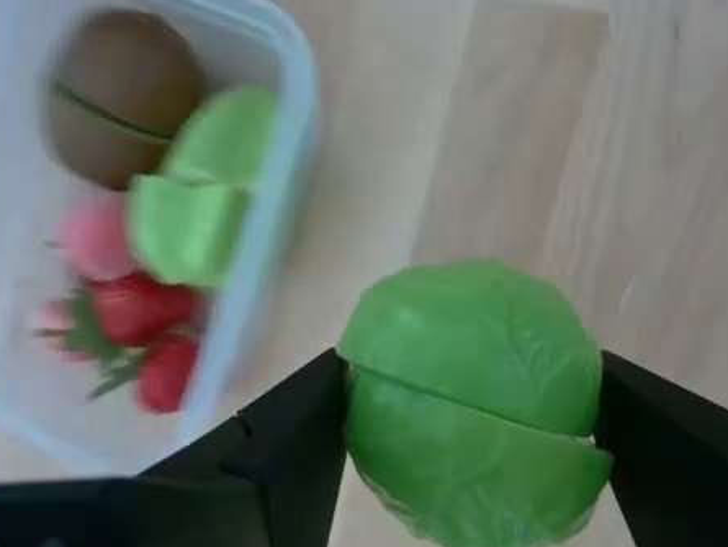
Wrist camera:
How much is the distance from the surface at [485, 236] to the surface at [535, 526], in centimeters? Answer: 12.8 cm
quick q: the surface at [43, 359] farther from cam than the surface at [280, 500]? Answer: yes
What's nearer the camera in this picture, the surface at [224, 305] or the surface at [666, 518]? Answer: the surface at [666, 518]
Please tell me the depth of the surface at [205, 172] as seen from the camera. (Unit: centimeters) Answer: 18.5 cm
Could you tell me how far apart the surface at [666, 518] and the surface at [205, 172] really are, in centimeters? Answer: 16.5 cm
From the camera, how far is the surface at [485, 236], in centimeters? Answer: 19.7 cm
